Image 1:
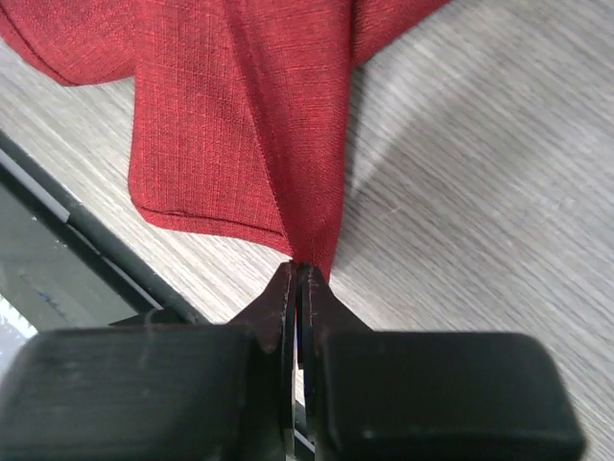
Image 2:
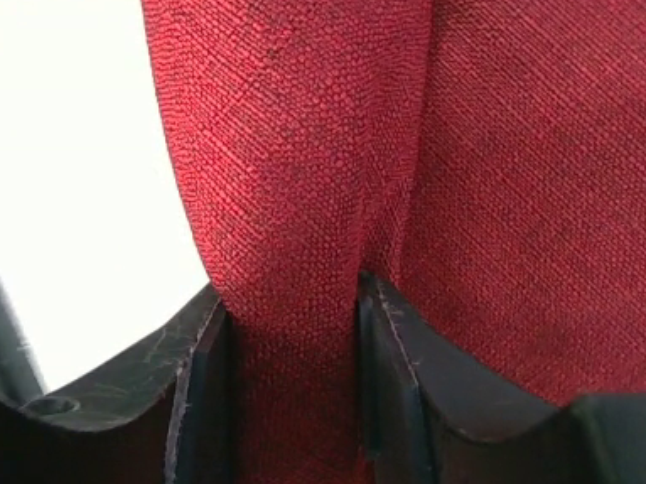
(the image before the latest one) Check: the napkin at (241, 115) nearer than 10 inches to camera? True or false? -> true
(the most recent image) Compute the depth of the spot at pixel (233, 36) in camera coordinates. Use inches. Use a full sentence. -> The spot at pixel (233, 36) appears at a camera distance of 4.1 inches.
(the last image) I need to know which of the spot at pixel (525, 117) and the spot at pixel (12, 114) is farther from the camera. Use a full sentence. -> Of the spot at pixel (525, 117) and the spot at pixel (12, 114), the one with the larger depth is the spot at pixel (12, 114).
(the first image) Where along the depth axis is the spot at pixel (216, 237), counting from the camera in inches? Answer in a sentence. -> The camera's distance to the spot at pixel (216, 237) comes out to 7.7 inches.
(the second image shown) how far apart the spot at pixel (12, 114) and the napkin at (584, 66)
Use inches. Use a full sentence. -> The real-world distance between the spot at pixel (12, 114) and the napkin at (584, 66) is approximately 5.9 inches.
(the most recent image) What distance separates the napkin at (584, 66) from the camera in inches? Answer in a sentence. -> The camera's distance to the napkin at (584, 66) comes out to 4.8 inches.
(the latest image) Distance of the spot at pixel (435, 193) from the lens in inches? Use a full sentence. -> The spot at pixel (435, 193) appears at a camera distance of 5.4 inches.
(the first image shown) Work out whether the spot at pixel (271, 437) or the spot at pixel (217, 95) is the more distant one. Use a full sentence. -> As for the spot at pixel (271, 437) and the spot at pixel (217, 95), the farther away is the spot at pixel (217, 95).
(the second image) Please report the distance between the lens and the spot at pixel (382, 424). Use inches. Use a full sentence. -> The camera is separated from the spot at pixel (382, 424) by 4.2 inches.
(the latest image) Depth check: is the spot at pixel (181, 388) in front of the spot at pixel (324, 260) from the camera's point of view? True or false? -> true
